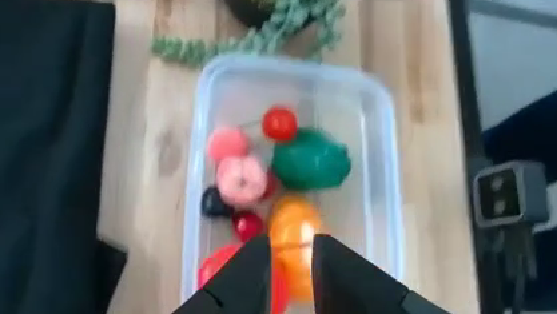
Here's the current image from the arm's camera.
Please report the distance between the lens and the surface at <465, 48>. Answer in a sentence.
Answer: I'd say 421 millimeters.
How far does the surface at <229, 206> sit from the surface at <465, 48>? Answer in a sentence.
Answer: That's roughly 284 millimeters.
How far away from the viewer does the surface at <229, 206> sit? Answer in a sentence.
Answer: It's 284 millimeters away.
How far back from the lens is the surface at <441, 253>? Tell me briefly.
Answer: Maybe 348 millimeters.
